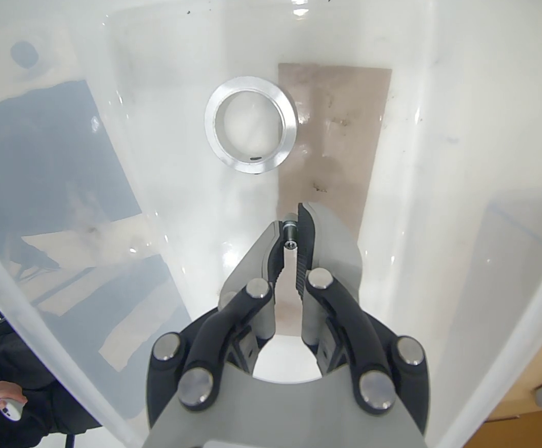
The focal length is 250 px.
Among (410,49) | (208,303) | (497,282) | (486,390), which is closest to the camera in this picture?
(486,390)

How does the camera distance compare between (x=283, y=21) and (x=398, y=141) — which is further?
(x=398, y=141)

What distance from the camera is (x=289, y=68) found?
12.6cm

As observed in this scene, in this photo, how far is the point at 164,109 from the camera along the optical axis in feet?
0.47

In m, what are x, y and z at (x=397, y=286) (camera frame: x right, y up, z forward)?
(0.104, -0.050, 0.192)

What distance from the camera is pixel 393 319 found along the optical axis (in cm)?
21.0

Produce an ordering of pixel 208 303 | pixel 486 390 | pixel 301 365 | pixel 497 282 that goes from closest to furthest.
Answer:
pixel 486 390, pixel 497 282, pixel 208 303, pixel 301 365

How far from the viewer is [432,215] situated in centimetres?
15.9

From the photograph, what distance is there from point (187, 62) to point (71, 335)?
14.8 centimetres

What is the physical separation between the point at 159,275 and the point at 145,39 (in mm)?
153

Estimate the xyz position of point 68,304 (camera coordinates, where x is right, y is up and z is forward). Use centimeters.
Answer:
(-9.4, -3.7, 11.4)

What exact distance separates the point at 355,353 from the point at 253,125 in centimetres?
12.4

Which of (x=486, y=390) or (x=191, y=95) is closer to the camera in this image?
(x=486, y=390)

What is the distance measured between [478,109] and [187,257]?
21.3cm

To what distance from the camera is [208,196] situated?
0.17 meters

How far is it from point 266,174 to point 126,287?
0.375 ft

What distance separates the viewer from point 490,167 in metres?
0.14

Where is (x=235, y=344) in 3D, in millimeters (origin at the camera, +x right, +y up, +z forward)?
(-10, -37, 76)

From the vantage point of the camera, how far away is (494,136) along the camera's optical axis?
13.1 centimetres

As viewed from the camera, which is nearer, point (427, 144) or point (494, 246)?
point (427, 144)

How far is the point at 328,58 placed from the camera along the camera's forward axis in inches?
4.81

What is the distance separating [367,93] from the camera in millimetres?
128

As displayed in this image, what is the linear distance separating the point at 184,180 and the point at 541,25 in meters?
0.21
